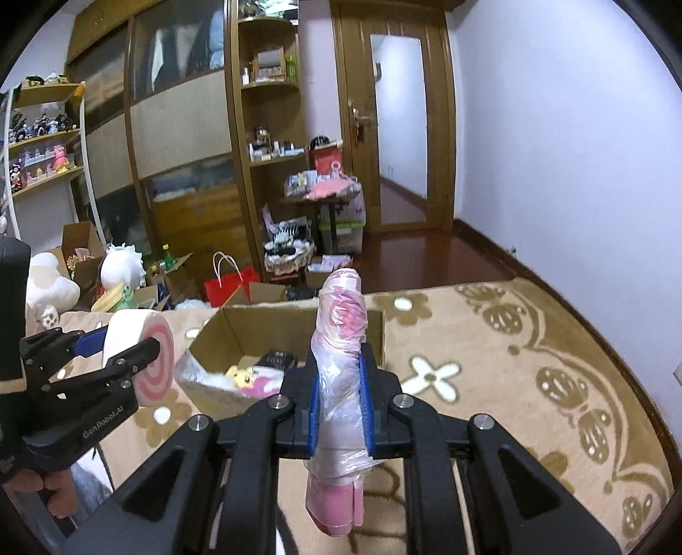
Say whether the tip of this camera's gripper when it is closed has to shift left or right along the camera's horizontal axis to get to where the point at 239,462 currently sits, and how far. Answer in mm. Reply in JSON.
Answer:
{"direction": "left", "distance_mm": 25}

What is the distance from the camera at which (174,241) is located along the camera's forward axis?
1.42 meters

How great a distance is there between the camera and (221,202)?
1.35 metres

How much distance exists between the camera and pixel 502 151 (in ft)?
4.29

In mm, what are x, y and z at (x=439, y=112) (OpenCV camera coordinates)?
(769, -1328, 1620)

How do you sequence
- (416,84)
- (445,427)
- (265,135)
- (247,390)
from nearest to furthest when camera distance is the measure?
1. (445,427)
2. (247,390)
3. (265,135)
4. (416,84)

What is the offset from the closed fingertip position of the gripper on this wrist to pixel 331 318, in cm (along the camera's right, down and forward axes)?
(-0.5, -2.0, -0.9)

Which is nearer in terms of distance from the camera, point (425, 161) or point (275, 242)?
point (275, 242)

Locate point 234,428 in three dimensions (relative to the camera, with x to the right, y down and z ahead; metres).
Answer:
(-0.032, 0.044, 0.067)

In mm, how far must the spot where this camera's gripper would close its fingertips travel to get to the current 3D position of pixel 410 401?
58

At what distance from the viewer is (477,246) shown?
72.03 inches

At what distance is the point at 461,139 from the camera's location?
5.696ft

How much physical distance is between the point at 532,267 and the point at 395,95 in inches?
60.75

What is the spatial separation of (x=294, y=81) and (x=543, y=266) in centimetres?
173.6

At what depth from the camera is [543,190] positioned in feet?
3.43

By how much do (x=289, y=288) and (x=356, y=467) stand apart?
1.13 meters

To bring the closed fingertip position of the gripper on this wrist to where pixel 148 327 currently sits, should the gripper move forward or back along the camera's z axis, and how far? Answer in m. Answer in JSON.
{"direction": "forward", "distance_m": 0.034}

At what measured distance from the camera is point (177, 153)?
1.10 m

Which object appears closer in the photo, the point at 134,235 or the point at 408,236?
the point at 134,235

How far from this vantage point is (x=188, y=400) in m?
0.34

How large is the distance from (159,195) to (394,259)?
1.58m

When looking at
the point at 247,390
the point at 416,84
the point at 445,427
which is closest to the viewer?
the point at 445,427

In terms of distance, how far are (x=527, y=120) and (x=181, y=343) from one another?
71.25 inches

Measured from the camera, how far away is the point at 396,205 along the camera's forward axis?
6.726 ft

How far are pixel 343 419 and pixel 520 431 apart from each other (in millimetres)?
299

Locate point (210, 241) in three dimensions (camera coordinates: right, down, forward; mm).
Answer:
(-786, -253, 1446)
